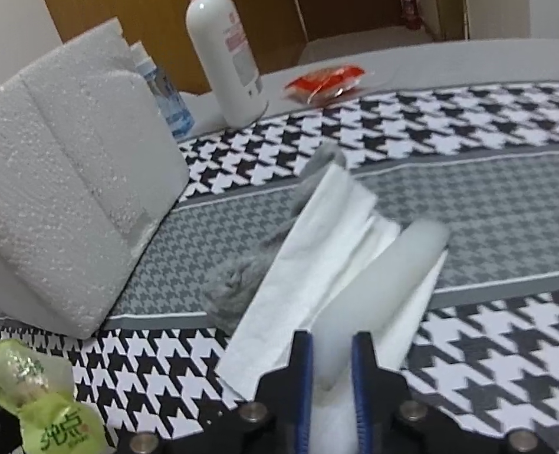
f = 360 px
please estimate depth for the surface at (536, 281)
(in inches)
about 5.5 in
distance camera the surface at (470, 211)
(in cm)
about 18.7 cm
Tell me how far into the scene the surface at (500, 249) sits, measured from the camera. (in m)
about 0.161 m
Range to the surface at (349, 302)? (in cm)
about 13.8 cm
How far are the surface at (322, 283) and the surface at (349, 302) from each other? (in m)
about 0.023 m
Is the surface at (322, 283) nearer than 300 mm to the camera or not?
yep
